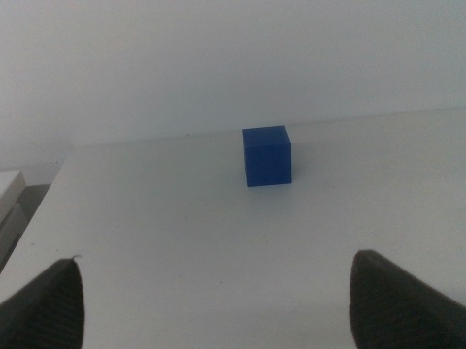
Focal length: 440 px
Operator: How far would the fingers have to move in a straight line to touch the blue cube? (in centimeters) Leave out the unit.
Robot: 38.4
